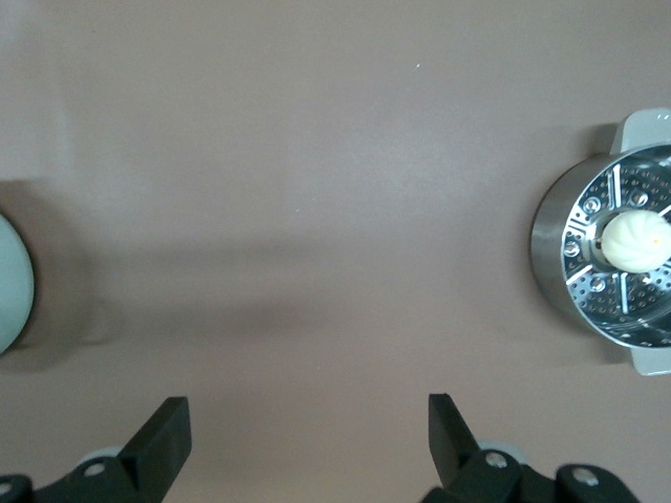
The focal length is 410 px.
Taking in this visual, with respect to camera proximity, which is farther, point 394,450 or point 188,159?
point 394,450

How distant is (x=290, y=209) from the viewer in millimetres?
526

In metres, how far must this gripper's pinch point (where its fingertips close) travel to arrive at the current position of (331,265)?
0.374

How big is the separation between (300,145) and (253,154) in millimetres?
61

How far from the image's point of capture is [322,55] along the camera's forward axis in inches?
19.70

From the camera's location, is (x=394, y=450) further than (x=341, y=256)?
Yes

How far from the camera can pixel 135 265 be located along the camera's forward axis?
538 mm

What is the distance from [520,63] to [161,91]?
44.9 cm

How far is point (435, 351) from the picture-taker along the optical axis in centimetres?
55.0

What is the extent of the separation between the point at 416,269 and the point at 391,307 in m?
0.060

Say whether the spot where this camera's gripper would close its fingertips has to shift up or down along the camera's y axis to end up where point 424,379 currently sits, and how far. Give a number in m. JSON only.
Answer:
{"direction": "down", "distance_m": 0.114}

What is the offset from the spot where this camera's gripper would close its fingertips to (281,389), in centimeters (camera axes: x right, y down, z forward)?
(-6.7, 12.8, 39.6)

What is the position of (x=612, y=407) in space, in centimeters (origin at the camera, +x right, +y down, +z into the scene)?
(38.2, 21.4, 55.9)

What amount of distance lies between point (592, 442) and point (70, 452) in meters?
0.741

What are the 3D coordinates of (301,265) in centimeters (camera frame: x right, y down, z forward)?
(-4.8, 1.6, 53.6)

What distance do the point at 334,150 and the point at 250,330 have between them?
0.867 feet

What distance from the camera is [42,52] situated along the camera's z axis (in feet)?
1.646

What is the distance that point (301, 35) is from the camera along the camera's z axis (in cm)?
49.8

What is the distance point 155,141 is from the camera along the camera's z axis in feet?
1.692

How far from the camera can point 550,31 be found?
49.4 cm

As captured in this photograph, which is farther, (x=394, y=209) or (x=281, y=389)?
(x=281, y=389)

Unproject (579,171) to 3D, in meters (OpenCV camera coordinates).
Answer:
(0.291, -0.099, 0.486)

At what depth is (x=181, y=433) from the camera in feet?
0.465

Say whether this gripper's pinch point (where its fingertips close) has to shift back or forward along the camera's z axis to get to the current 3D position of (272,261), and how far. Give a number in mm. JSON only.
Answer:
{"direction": "forward", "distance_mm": 372}

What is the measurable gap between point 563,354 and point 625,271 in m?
0.135
